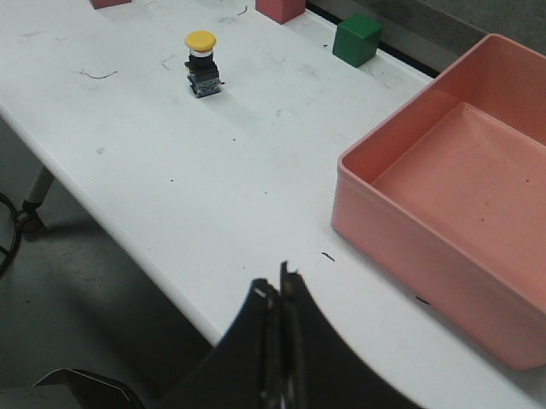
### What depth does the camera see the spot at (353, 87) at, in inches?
Its depth is about 23.6 inches.

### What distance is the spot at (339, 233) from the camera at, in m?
Roughly 0.448 metres from the viewpoint.

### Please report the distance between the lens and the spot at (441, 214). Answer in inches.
Somewhere near 18.5 inches.

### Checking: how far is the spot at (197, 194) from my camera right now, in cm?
Around 46.8 centimetres.

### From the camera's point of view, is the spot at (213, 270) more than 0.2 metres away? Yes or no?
yes

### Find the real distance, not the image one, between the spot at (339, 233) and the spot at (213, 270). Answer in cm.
Approximately 13.8 centimetres.

